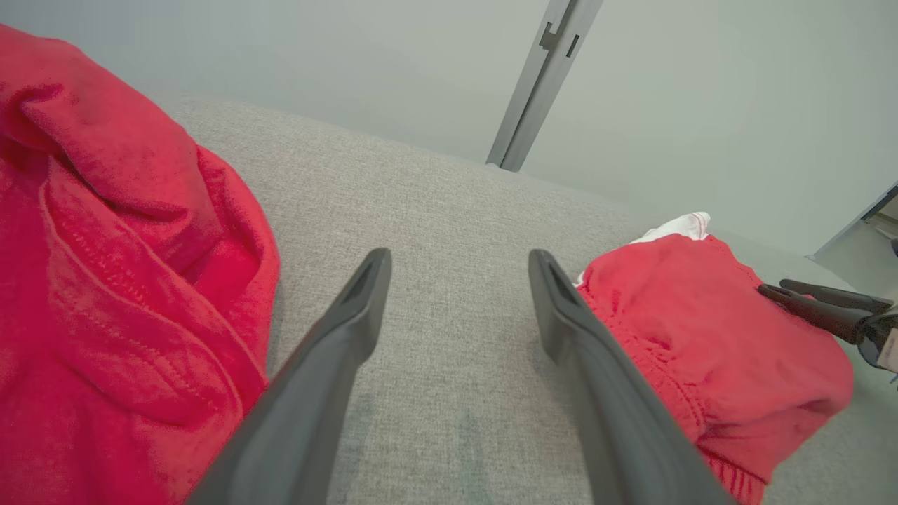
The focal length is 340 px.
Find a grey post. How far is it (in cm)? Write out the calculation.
Position in the image: (540, 77)
Edge pixels: (522, 70), (560, 88)
Size in the image = √((560 - 522)² + (88 - 70)²) = 42 px
Real size ≈ 7.7 cm
Depth = focal length × real size / size in the image = 340 × 7.7 / 42 = 62.3 cm
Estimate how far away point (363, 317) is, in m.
0.079
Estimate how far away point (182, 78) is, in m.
0.555
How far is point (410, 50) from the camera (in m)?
0.553
